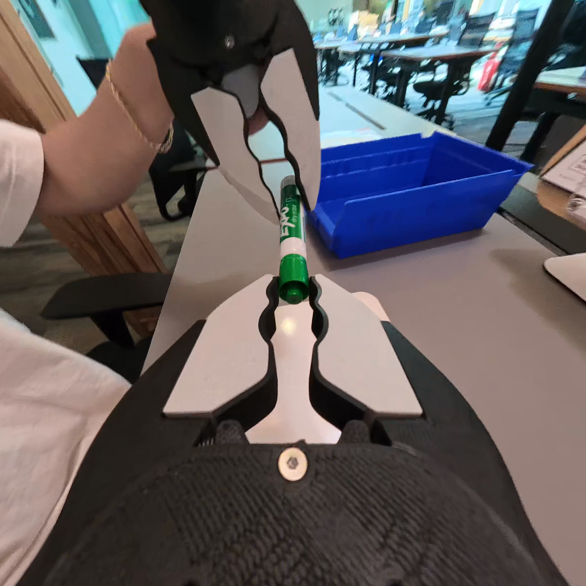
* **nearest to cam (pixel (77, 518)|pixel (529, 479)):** pixel (77, 518)
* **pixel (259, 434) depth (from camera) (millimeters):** 225
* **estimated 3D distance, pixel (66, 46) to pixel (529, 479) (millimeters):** 5631
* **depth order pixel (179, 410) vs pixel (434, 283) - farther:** pixel (434, 283)
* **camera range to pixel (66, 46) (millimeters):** 3285
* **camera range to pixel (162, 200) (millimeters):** 1238
